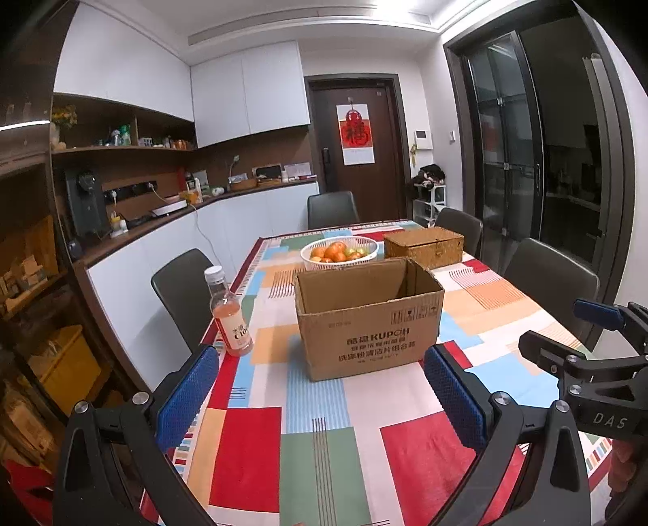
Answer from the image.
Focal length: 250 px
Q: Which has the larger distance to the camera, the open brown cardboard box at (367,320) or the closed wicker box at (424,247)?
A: closed wicker box
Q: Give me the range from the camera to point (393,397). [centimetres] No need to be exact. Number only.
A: 36
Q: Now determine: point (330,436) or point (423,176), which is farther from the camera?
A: point (423,176)
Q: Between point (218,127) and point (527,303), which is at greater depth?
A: point (218,127)
